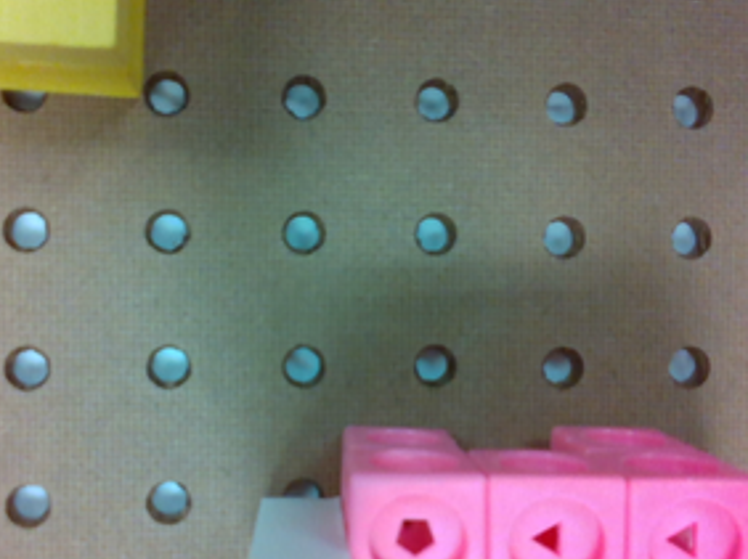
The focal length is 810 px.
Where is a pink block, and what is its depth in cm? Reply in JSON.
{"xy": [555, 509], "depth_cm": 12.3}
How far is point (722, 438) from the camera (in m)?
0.163
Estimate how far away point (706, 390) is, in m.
0.162
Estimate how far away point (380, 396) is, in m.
0.157
